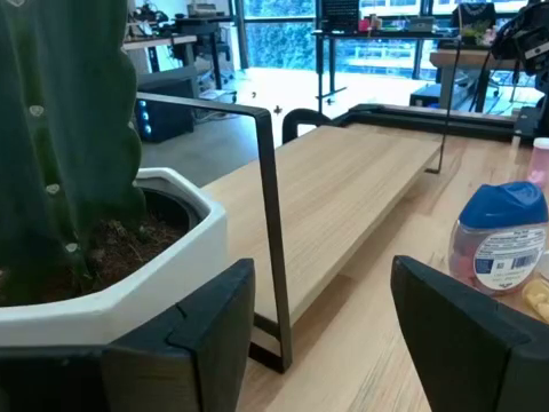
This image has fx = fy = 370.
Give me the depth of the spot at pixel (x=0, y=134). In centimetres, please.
13.2 centimetres
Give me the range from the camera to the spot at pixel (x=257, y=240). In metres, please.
0.324 metres
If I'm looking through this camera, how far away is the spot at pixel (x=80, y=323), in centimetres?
11.9 centimetres
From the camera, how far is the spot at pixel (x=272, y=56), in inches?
171.6 inches
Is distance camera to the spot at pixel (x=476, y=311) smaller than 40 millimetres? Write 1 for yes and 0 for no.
0
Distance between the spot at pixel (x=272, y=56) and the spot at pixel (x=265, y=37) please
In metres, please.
0.224 metres
